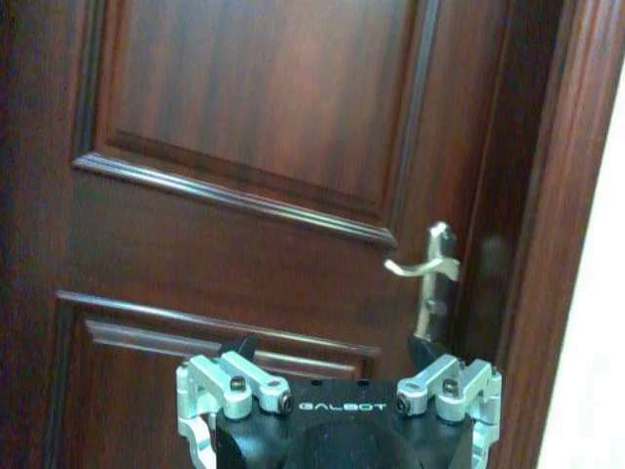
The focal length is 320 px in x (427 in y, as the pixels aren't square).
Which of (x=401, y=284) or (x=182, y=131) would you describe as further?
(x=401, y=284)

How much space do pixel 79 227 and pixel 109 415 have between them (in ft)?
0.658

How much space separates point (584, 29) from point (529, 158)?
124 mm

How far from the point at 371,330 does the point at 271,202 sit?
21.1 cm

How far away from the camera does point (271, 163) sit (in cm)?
44.7

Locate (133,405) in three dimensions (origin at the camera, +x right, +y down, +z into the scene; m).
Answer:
(-0.262, 0.178, 0.447)

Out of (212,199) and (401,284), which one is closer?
(212,199)

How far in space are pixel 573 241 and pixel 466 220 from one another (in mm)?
138

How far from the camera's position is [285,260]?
0.461 meters

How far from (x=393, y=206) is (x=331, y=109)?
141 mm

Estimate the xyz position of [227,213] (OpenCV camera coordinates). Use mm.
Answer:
(-127, -26, 442)

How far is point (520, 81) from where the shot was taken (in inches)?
17.61

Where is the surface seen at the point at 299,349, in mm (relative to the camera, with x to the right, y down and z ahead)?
(-29, 125, 477)

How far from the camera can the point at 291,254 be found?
0.462m

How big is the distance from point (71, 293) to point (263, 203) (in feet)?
0.877

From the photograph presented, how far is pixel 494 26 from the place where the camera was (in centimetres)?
48.3

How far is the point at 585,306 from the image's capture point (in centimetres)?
44.3

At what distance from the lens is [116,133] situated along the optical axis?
41.1 cm

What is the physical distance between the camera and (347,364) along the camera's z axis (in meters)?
0.492

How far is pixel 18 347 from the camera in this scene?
41.5 cm
